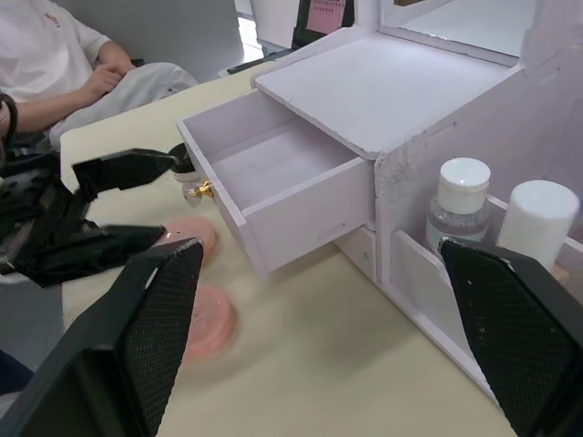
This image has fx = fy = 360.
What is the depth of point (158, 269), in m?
0.072
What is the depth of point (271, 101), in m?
0.294
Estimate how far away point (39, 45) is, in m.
0.981
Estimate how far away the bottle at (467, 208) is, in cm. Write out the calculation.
Physical size ≈ 3.0 cm
Edges: (429, 205), (489, 211)
Size in pixels = √((489 - 429)² + (211 - 205)²) = 60 px
Depth = focal length · physical size / size in pixels = 360 · 3.0 / 60 = 18.0 cm
